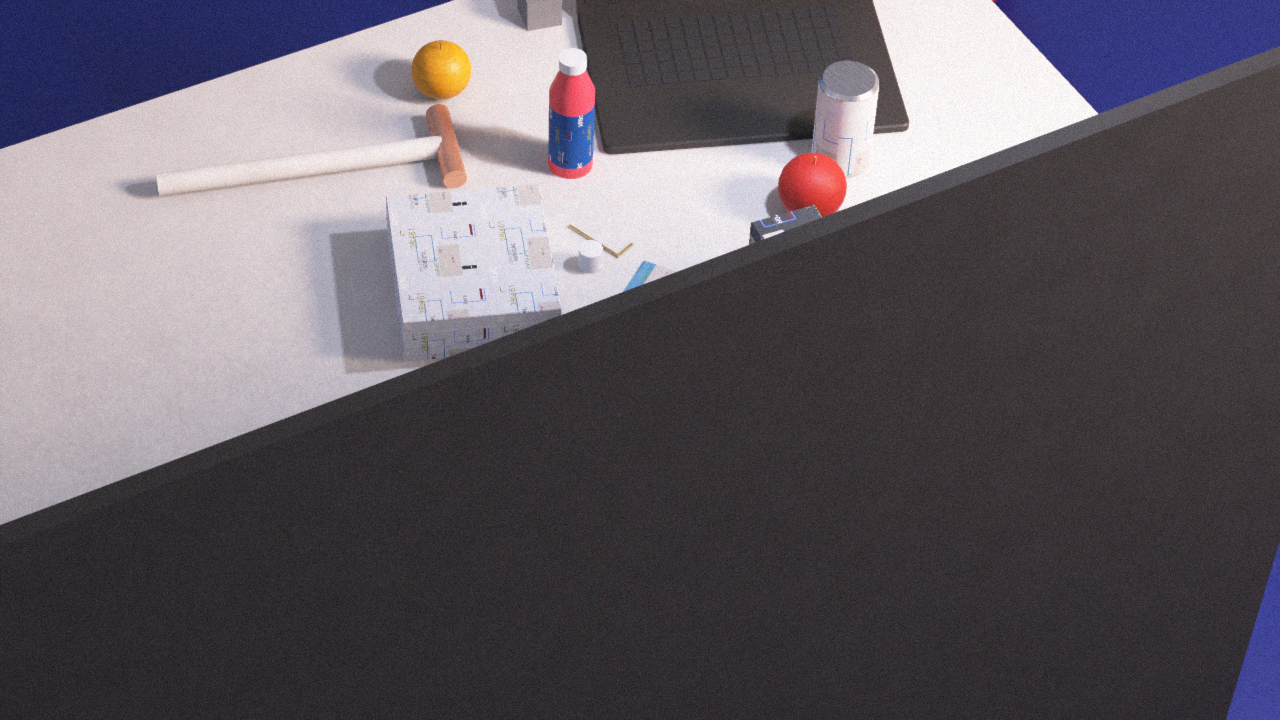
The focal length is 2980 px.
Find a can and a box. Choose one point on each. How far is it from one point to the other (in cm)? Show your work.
Can: pixel (846, 115), depth ≈ 325.3 cm
Box: pixel (469, 267), depth ≈ 313.0 cm
Gap in the image plane ≈ 43.9 cm
Depth gap = 325.3 - 313.0 = 12.3 cm
Distance = sqrt(gap in the image plane^2 + depth gap^2) = sqrt(43.9^2 + 12.3^2) = 45.6 cm
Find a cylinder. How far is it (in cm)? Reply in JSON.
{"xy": [590, 256], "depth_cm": 319.5}
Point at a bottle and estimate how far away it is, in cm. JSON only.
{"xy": [571, 117], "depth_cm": 324.3}
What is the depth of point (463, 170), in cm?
328.4
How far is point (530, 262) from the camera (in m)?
3.138
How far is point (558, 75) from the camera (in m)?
3.226
